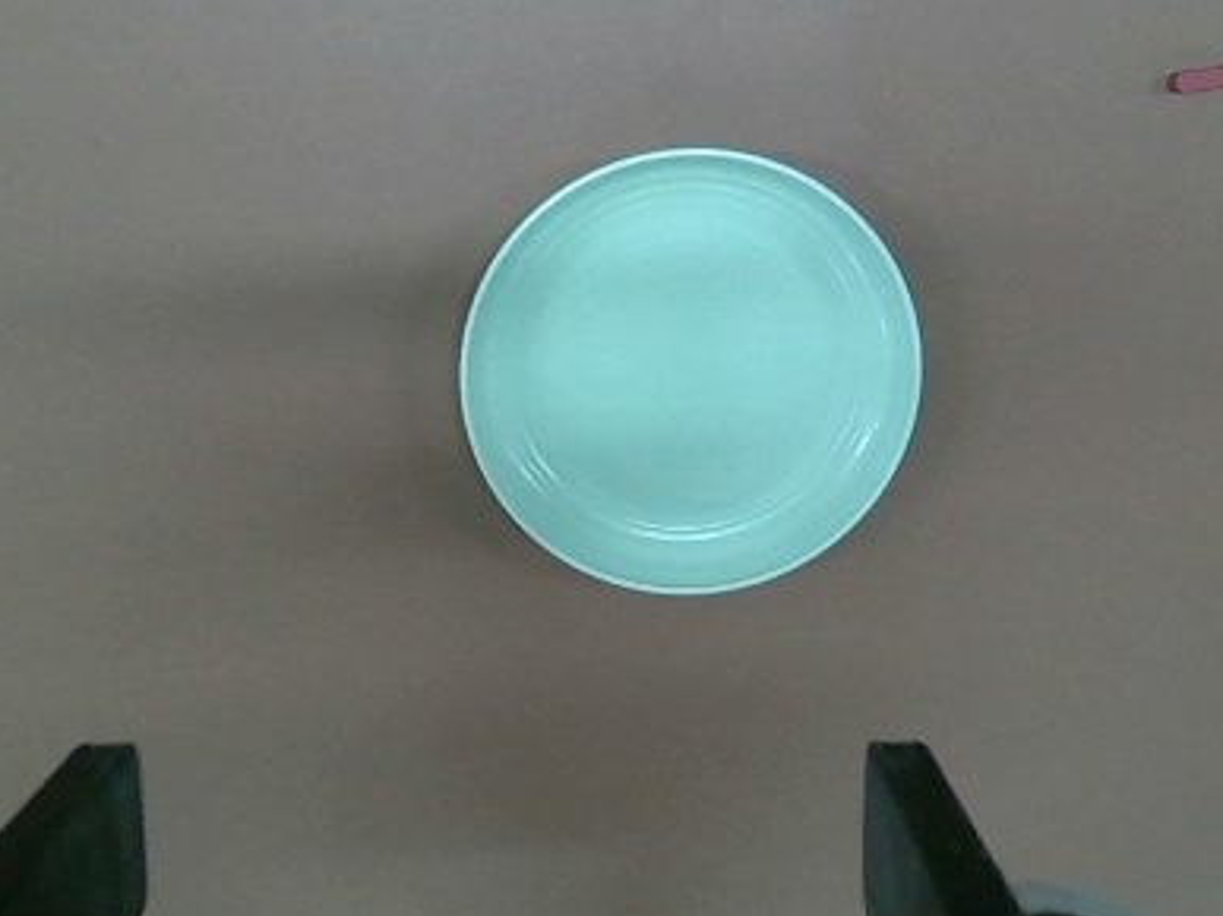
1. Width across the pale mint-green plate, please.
8 inches
